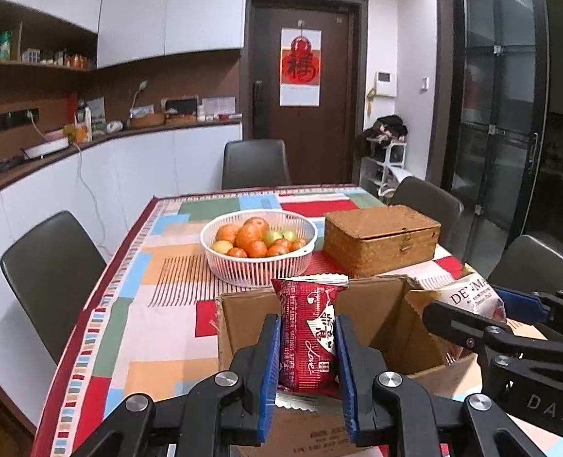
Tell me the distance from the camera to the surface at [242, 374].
8.2cm.

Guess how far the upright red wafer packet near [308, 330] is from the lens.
10.5cm.

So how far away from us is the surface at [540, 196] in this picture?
109.6cm.

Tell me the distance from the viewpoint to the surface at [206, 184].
197.5cm.

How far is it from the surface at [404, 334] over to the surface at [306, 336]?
30.6cm.

